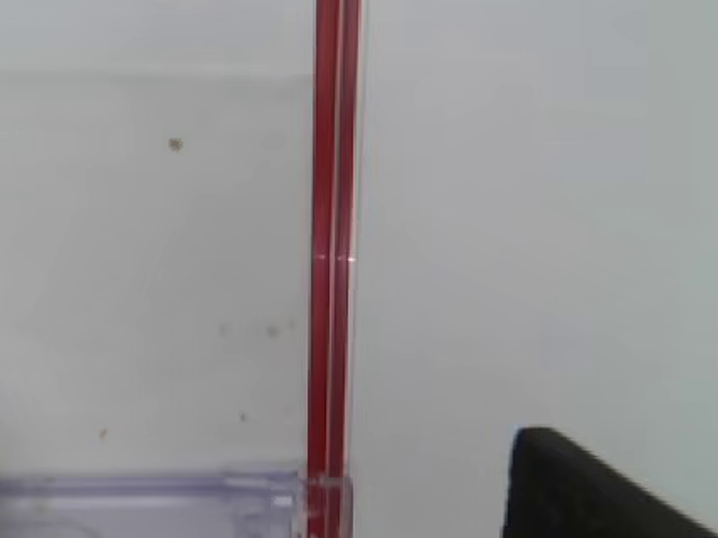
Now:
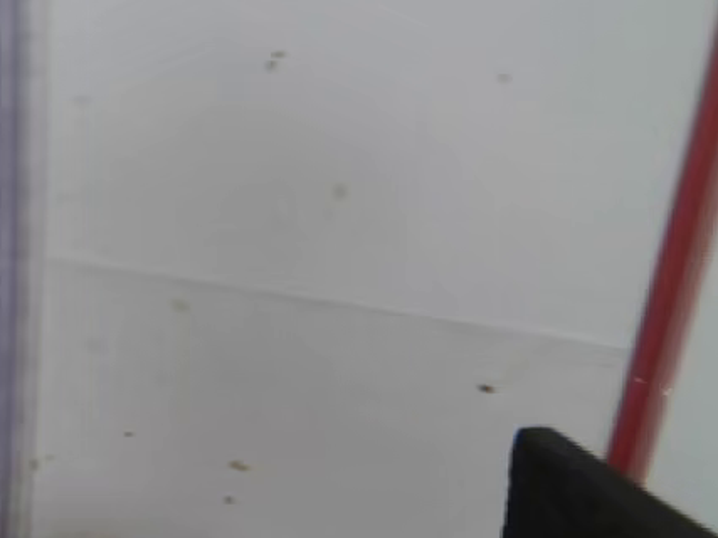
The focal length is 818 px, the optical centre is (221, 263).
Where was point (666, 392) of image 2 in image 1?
[359, 124]
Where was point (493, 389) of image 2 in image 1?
[180, 142]
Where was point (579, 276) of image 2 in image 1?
[236, 9]
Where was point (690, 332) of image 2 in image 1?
[366, 53]
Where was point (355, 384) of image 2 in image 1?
[42, 166]
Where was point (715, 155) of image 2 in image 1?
out of view
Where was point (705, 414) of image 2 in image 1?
[406, 142]
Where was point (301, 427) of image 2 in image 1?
[1, 223]
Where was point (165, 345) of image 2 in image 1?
out of view
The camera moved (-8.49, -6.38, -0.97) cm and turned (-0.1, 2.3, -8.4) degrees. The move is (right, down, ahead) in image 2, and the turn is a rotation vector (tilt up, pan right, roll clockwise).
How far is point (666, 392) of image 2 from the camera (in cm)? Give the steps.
Same point in image 1: (359, 124)
Lens distortion: small
With the camera's turn undone = (359, 124) rotated by (0.1, -2.3, 8.4) degrees = (344, 143)
Parallax in x = 344 - 666 = -322 px
Pixels from centre = 344 - 221 = 123 px
Depth = (focal length · move right - pixels from centre · move ahead) / parallax = (818 · (-8.49) - 123 · (-0.97)) / (-322) = (-6944.82 - (-119.31)) / (-322) = -6825.51 / (-322) = 21.2 cm
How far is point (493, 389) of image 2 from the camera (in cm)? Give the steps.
Same point in image 1: (180, 142)
Lens distortion: small
With the camera's turn undone = (180, 142) rotated by (0.1, -2.3, 8.4) degrees = (165, 133)
Parallax in x = 165 - 493 = -328 px
Pixels from centre = 165 - 221 = -56 px
Depth = (focal length · move right - pixels from centre · move ahead) / parallax = (818 · (-8.49) - (-56) · (-0.97)) / (-328) = (-6944.82 - 54.32) / (-328) = -6999.14 / (-328) = 21.3 cm
